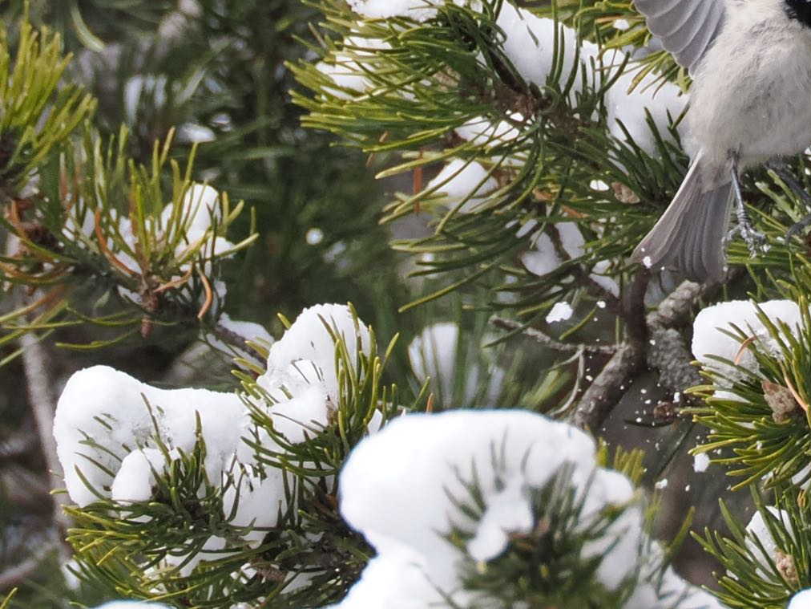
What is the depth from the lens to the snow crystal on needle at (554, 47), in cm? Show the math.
Opposite edges: (496, 24), (599, 64)
Real size across the view ~ 3.2 cm
Size in pixels = sqrt((599 - 496)**2 + (64 - 24)**2) = 110 px
Focal length ~ 19860 px
Depth = focal length * real size / size in pixels = 19860 * 3.2 / 110 = 577.7 cm
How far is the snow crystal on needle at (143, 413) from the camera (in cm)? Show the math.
Opposite edges: (53, 423), (248, 423)
Real size across the view ~ 5.6 cm
Size in pixels = 248 - 53 = 195 px
Depth = focal length * real size / size in pixels = 19860 * 5.6 / 195 = 570.3 cm
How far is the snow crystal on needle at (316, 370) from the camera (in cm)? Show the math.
Opposite edges: (348, 305), (273, 428)
Real size across the view ~ 4.1 cm
Size in pixels = sqrt((348 - 273)**2 + (428 - 305)**2) = 144 px
Depth = focal length * real size / size in pixels = 19860 * 4.1 / 144 = 565.5 cm
